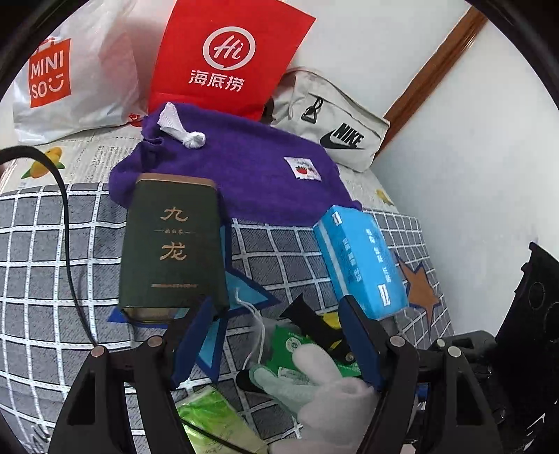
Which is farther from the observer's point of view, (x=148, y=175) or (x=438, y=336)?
(x=438, y=336)

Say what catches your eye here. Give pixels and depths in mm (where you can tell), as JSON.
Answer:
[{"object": "Nike bag", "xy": [332, 122], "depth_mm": 399}, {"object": "white Miniso bag", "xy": [66, 70]}, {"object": "dark green tin", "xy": [173, 244], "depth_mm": 140}, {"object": "white glove", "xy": [325, 395], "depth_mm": 71}, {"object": "black cable", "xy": [67, 244]}, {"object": "checked bedspread", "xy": [42, 244]}]

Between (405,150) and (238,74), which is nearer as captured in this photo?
(238,74)

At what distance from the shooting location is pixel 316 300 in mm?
250

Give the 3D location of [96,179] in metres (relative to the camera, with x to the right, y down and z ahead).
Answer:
(-0.227, -0.081, 0.191)

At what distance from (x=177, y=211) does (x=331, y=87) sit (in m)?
0.415

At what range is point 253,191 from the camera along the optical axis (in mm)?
292

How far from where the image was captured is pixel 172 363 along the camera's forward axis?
0.064 meters

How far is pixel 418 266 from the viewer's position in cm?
42.6

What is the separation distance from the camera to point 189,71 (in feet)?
0.807

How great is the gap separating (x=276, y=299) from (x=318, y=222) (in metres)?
0.130

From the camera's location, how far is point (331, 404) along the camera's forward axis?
0.065m

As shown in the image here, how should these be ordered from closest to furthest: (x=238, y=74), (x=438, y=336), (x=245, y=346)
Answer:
(x=245, y=346)
(x=238, y=74)
(x=438, y=336)

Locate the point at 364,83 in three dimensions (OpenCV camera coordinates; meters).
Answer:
(0.267, -0.477, 0.471)

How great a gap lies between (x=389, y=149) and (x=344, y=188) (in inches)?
19.19

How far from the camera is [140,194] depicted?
0.147m

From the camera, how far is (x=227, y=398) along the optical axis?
145 millimetres

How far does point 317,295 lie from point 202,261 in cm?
15.6
